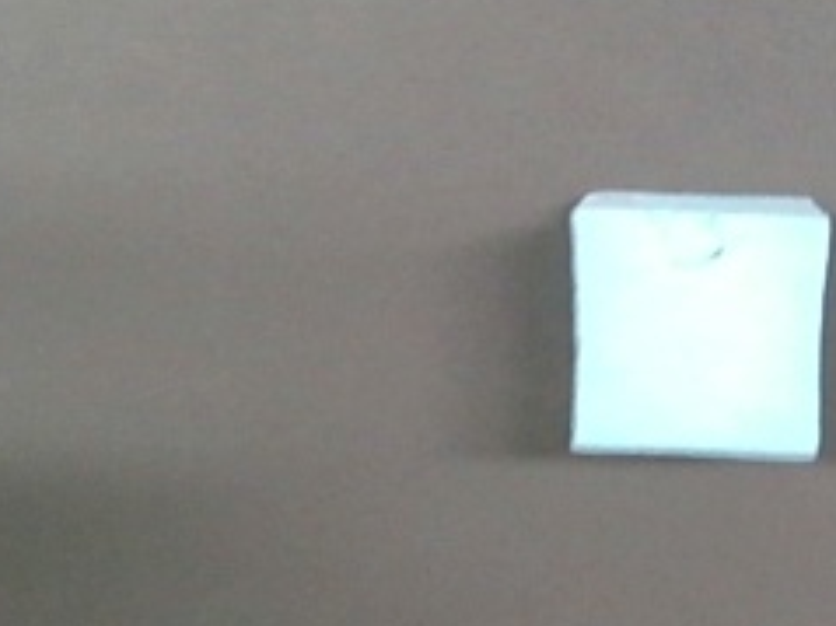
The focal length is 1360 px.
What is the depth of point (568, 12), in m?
0.361
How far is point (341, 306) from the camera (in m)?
0.383
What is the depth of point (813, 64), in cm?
36.2
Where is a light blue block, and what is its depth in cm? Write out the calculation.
Position in the image: (697, 285)
Opposite edges: (692, 457), (701, 198)
Size in pixels = sqrt((701 - 692)^2 + (457 - 198)^2) = 259 px
Real size ≈ 6.3 cm
Depth = focal length * real size / size in pixels = 1360 * 6.3 / 259 = 33.1 cm
